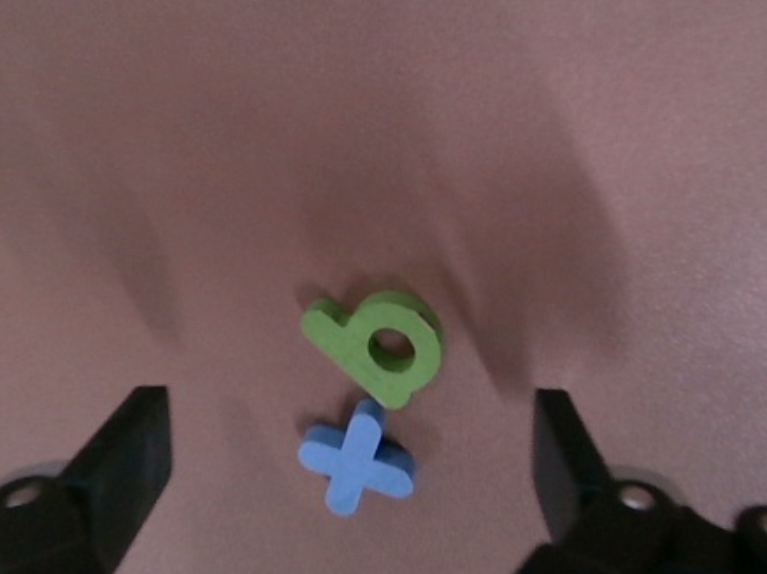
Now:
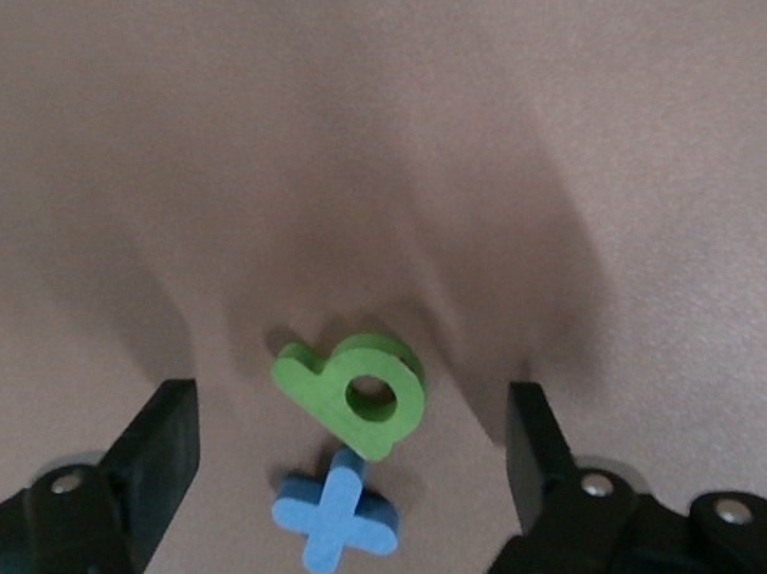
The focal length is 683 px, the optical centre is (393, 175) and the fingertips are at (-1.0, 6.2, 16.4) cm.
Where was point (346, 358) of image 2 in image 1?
[369, 313]
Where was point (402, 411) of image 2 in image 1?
[420, 363]
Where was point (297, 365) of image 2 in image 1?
[324, 318]
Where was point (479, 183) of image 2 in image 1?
[496, 152]
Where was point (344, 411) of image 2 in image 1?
[366, 361]
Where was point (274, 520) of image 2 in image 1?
[301, 462]
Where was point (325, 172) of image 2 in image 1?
[354, 140]
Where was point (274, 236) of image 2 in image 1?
[306, 198]
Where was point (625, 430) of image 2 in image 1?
[630, 390]
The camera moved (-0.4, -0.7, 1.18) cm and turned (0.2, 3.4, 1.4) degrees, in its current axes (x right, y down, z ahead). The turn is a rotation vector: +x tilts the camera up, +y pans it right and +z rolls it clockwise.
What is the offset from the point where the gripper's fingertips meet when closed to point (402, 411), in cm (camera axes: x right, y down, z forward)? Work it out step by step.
Same point in image 1: (420, 363)
Lens distortion: small
Without the rotation = (420, 363) rotated by (-0.2, -3.4, -1.4) degrees = (384, 365)
Parallax in y = 365 − 411 = -46 px
Pixels from centre = 365 − 175 = 190 px
Depth = (focal length × move down − pixels from centre × move ahead) ÷ parallax = (683 × (-0.7) − 190 × 1.18) ÷ (-46) = (-478.1 − 224.2) ÷ (-46) = -702.3 ÷ (-46) = 15.3 cm
Right of the camera = (x − centre x) × depth ÷ focal length = (402 − 393) × 15.3 ÷ 683 = 0.2 cm
Down from the camera = (y − centre y) × depth ÷ focal length = (411 − 175) × 15.3 ÷ 683 = 5.3 cm
Offset = (right, down, depth) − fingertips = (0.2, 5.3, 15.3) − (-1.0, 6.2, 16.4) = (1.2, -0.9, -1.1) cm
Between the fingers? yes
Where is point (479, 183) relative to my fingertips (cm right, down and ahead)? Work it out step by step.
Same point in image 1: (496, 152)
Lens distortion: small
Without the rotation = (496, 152) rotated by (-0.2, -3.4, -1.4) degrees = (454, 153)
Parallax in y = 153 − 183 = -30 px
Pixels from centre = 153 − 175 = -22 px
Depth = (focal length × move down − pixels from centre × move ahead) ÷ parallax = (683 × (-0.7) − (-22) × 1.18) ÷ (-30) = (-478.1 − (-25.96)) ÷ (-30) = -452.14 ÷ (-30) = 15.1 cm
Right of the camera = (x − centre x) × depth ÷ focal length = (479 − 393) × 15.1 ÷ 683 = 1.9 cm
Down from the camera = (y − centre y) × depth ÷ focal length = (183 − 175) × 15.1 ÷ 683 = 0.2 cm
Offset = (right, down, depth) − fingertips = (1.9, 0.2, 15.1) − (-1.0, 6.2, 16.4) = (2.9, -6.0, -1.3) cm
Between the fingers? no
